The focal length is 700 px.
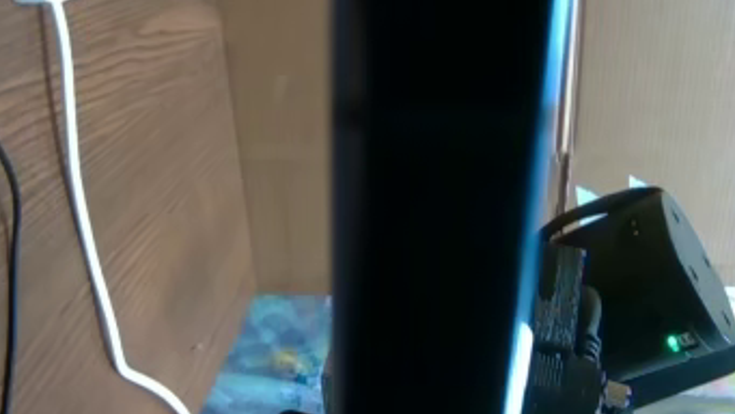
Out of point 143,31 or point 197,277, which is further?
point 197,277

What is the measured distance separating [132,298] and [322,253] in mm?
431

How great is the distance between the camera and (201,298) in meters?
0.802

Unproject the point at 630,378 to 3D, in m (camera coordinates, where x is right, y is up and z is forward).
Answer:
(0.093, -0.060, 0.245)

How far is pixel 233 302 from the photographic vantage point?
3.038 ft

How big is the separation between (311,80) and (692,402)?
757 mm

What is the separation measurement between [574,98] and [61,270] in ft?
2.093

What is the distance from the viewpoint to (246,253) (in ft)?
3.249

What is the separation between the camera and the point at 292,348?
110.0cm

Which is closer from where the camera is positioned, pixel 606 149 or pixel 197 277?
pixel 197 277

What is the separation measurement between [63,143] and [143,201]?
140 mm

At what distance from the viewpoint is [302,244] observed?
1.026m

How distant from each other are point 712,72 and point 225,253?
643mm

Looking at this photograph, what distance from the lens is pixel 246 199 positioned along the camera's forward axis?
99.1cm

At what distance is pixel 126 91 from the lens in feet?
2.029

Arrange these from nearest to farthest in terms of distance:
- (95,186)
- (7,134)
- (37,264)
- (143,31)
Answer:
(7,134) < (37,264) < (95,186) < (143,31)

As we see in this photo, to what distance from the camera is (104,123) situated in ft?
1.905

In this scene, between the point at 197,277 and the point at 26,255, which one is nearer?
the point at 26,255

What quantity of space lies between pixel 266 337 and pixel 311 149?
1.049 ft

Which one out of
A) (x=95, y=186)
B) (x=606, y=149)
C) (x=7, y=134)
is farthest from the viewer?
(x=606, y=149)

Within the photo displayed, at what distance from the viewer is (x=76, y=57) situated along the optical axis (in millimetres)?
536

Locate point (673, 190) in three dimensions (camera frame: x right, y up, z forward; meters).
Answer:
(0.403, 0.021, 0.922)

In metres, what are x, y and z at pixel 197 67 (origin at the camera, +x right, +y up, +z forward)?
(-0.194, 0.158, 0.802)
